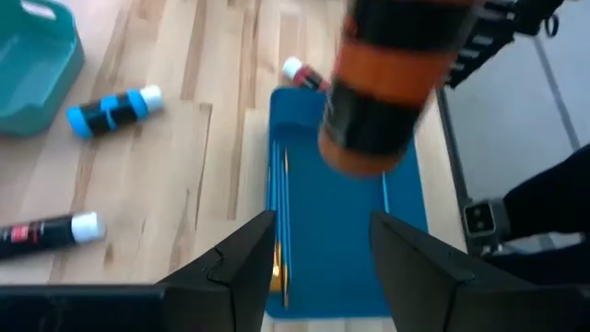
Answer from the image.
how far away is the blue bottle at [114, 110] from the camera in this shot
(Unit: cm) Tell me briefly.
Measured from the camera, the blue bottle at [114, 110] is 33.6 centimetres away.

distance camera the spot at [325, 199]
(Unit: cm) Tell me briefly.
From the lens, the spot at [325, 199] is about 39.0 centimetres away.

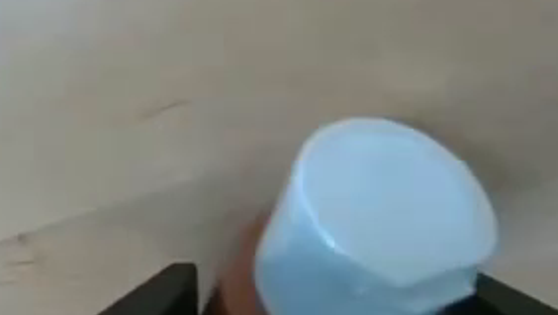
how far away is the spot at [301, 242] from the camera in this shot
(Unit: cm) Tell me briefly.
Measured from the camera, the spot at [301, 242] is 7.9 centimetres away.

distance camera the white cap at [374, 238]
(Unit: cm) Tell me briefly.
From the lens, the white cap at [374, 238] is about 7.7 centimetres away.

